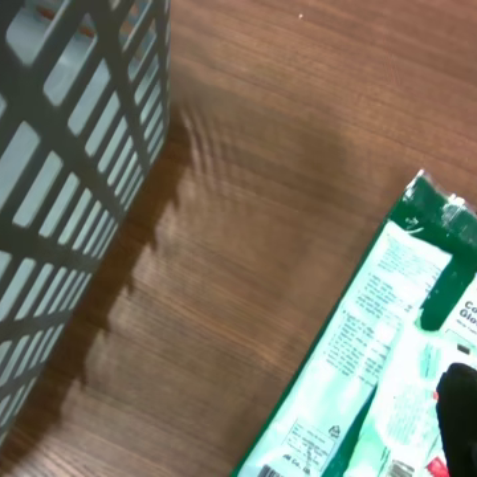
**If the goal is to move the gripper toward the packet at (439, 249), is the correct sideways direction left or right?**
right

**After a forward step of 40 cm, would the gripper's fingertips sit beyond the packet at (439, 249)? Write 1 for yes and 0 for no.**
1

